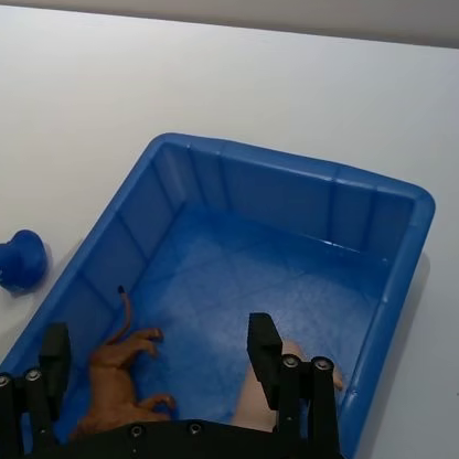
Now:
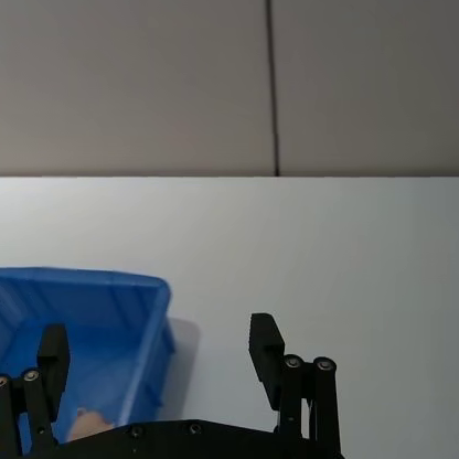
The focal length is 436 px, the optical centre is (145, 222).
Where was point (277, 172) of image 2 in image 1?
out of view
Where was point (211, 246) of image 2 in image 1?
[451, 148]
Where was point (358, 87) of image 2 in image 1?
out of view
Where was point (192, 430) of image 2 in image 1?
on the gripper
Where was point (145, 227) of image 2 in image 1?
[349, 108]
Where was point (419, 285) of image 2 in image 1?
out of view
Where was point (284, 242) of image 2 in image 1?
out of view
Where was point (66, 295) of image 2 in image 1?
[259, 183]
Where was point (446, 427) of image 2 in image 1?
out of view
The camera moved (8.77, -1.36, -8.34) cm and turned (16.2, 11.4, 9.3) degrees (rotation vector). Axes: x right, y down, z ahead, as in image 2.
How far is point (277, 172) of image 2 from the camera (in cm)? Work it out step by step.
Same point in image 1: out of view, so can't triangulate
Depth ≈ 51.0 cm
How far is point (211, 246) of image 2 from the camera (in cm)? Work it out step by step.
Same point in image 1: (451, 148)
Lens distortion: too large to triangulate
Depth ≈ 45.1 cm
